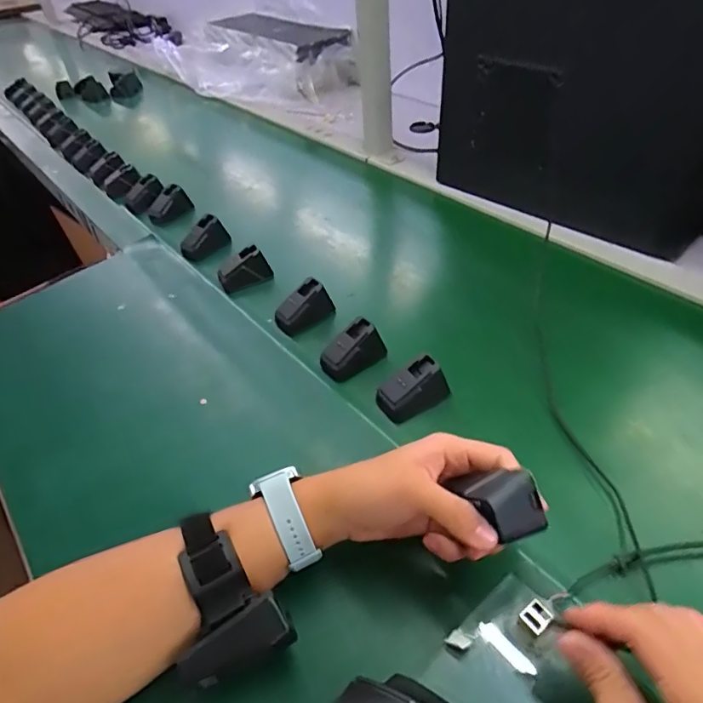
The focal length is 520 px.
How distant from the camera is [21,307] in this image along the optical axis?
0.703 metres

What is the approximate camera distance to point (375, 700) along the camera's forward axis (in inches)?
11.90

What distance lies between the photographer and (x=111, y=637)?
329 millimetres

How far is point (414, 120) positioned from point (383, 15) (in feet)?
0.662

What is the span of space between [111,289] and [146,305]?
0.234 ft

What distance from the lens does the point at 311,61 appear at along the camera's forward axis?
47.04 inches

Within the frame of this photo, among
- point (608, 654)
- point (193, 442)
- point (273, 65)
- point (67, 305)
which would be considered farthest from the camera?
point (273, 65)

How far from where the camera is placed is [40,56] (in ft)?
6.428

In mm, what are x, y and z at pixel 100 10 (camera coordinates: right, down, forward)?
(-987, -1338, 2039)

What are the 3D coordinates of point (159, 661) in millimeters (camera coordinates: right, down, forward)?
(-123, 199, 333)

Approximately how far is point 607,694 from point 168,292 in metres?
0.597

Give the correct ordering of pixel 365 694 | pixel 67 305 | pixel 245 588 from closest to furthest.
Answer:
pixel 365 694
pixel 245 588
pixel 67 305

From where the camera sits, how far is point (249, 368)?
0.560m

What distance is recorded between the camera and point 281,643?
32.8cm

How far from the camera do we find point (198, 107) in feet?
4.303

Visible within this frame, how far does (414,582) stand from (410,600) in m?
0.013

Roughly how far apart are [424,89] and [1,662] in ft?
3.352

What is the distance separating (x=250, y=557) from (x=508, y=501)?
0.178 metres

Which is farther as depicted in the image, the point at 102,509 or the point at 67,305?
the point at 67,305

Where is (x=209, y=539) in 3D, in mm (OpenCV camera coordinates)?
(-96, 128, 353)

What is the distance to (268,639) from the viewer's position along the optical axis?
1.070 ft

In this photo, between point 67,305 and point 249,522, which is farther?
point 67,305

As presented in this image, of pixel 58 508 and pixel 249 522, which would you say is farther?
pixel 58 508
